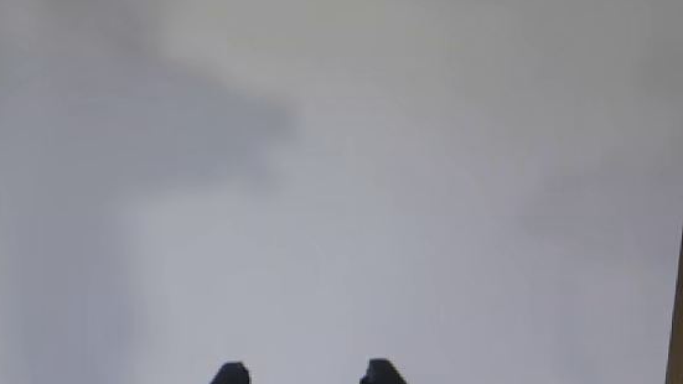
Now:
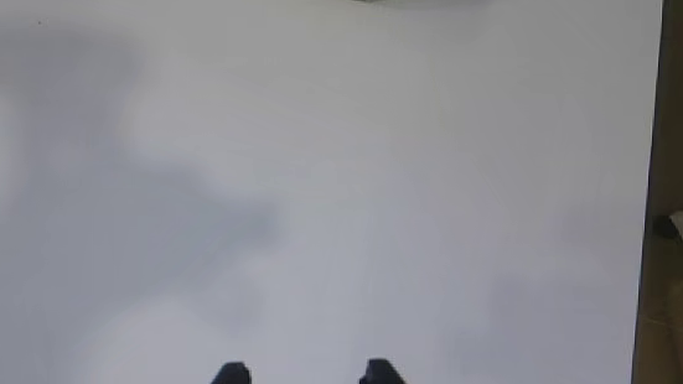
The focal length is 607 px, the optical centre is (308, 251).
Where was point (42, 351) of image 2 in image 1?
[120, 337]
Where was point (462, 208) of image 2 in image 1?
[499, 163]
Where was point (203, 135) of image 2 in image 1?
[240, 121]
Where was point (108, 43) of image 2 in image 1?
[140, 40]
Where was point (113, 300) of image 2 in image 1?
[175, 287]
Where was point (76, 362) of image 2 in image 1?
[150, 344]
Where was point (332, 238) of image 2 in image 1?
[371, 208]
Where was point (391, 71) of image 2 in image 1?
[420, 28]
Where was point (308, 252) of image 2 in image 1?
[348, 223]
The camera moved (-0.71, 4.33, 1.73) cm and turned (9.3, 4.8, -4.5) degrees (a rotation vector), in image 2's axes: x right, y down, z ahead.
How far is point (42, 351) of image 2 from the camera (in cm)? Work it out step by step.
Same point in image 1: (120, 337)
Lens distortion: small
Without the rotation = (120, 337) rotated by (-9.3, -4.8, 4.5) degrees = (44, 427)
Parallax in y = 427 − 351 = 76 px
Pixels from centre = 427 − 251 = 176 px
Depth = (focal length × move down − pixels from centre × move ahead) / parallax = (607 × 4.33 − 176 × 1.73) / 76 = (2628.31 − 304.48) / 76 = 2323.83 / 76 = 30.6 cm
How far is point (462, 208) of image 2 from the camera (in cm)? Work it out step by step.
Same point in image 1: (499, 163)
Lens distortion: small
Without the rotation = (499, 163) rotated by (-9.3, -4.8, 4.5) degrees = (445, 276)
Parallax in y = 276 − 208 = 68 px
Pixels from centre = 276 − 251 = 25 px
Depth = (focal length × move down − pixels from centre × move ahead) / parallax = (607 × 4.33 − 25 × 1.73) / 68 = (2628.31 − 43.25) / 68 = 2585.06 / 68 = 38.0 cm
